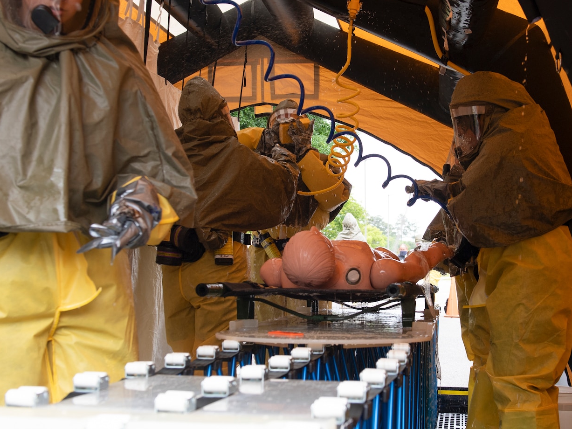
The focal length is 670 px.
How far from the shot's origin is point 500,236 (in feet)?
8.99

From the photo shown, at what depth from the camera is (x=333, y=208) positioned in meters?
5.65

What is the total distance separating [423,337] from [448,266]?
172cm

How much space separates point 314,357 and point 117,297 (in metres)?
0.60

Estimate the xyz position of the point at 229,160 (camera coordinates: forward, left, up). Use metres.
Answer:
(3.69, 0.30, 0.29)

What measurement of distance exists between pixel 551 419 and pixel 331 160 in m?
2.96

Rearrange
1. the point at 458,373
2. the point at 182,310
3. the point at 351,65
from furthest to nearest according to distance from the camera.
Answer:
the point at 458,373, the point at 351,65, the point at 182,310

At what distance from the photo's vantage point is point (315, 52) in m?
5.77

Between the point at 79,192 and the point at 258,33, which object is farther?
the point at 258,33

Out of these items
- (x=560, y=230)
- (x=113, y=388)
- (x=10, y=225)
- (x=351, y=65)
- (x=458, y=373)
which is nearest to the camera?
(x=113, y=388)

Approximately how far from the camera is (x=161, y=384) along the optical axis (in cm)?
140

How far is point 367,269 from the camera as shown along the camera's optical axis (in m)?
3.03

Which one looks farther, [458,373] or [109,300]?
[458,373]

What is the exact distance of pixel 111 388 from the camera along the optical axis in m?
1.36

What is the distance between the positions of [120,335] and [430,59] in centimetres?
268

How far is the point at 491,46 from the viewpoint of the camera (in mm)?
3477

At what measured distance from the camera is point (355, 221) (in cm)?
704

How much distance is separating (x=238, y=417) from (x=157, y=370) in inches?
28.4

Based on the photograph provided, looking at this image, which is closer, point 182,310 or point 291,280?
point 291,280

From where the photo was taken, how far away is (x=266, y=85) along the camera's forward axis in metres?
5.97

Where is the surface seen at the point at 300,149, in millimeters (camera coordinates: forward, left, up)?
(4970, -114, 474)

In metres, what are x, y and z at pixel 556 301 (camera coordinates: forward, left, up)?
(2.68, -1.12, -0.36)

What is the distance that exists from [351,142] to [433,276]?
4.08 m
